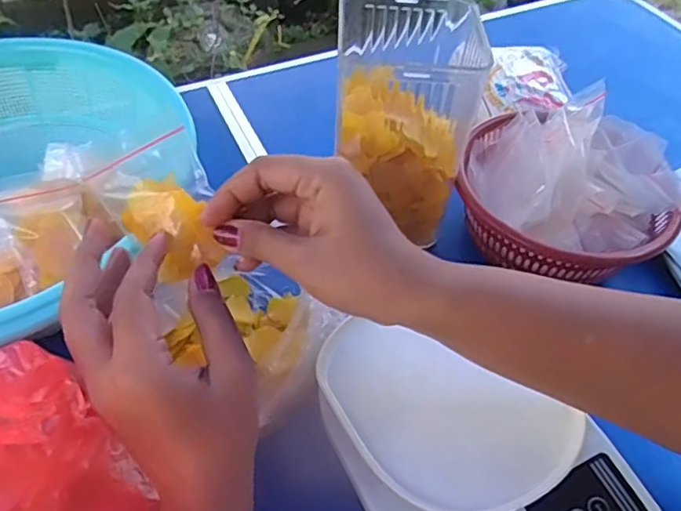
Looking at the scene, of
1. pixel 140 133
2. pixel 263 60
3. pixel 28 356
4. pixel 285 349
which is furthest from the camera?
pixel 263 60

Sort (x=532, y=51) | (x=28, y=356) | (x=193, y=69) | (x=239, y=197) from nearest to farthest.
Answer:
(x=28, y=356) < (x=239, y=197) < (x=532, y=51) < (x=193, y=69)

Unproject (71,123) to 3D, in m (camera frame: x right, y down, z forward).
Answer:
(-0.251, -0.123, 0.535)

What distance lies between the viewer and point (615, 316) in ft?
0.950

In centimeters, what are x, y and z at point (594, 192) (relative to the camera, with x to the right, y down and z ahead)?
(19.8, -4.9, 44.7)

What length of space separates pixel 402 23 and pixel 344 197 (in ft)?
0.709

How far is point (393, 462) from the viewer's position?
337mm

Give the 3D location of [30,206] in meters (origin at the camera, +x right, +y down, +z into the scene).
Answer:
(-0.216, -0.034, 0.402)

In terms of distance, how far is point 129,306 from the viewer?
279 mm

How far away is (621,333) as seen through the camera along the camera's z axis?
28.5cm

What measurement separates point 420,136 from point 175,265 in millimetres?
204

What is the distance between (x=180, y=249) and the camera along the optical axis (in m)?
0.325

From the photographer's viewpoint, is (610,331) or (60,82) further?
(60,82)

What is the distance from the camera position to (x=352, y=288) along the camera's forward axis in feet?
0.949

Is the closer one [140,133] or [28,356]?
[28,356]

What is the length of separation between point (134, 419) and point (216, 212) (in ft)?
0.379

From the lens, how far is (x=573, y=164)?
43.4 cm

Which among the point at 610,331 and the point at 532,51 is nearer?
the point at 610,331

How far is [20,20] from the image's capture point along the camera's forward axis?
67.15 inches

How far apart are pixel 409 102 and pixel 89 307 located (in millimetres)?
297

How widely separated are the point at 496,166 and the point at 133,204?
1.014 ft

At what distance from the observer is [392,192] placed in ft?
1.504

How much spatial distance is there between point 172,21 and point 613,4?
0.870m
